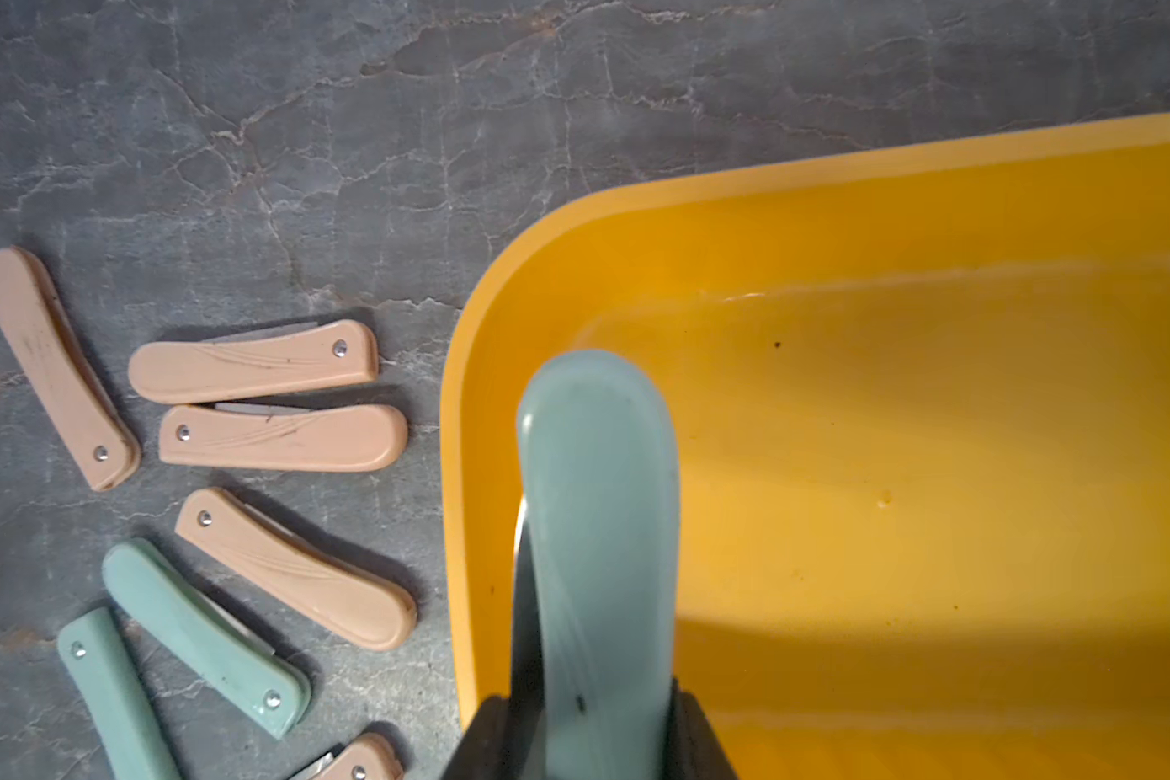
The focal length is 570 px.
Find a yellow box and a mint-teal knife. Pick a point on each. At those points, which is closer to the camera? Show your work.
Yellow box: pixel (991, 178), depth ≈ 12.6 cm
Mint-teal knife: pixel (598, 583), depth ≈ 8.2 cm
Depths: 8.2 < 12.6
Closer to the camera: mint-teal knife
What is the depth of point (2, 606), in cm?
23.6
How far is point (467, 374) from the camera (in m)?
0.134
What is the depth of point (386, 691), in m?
0.209
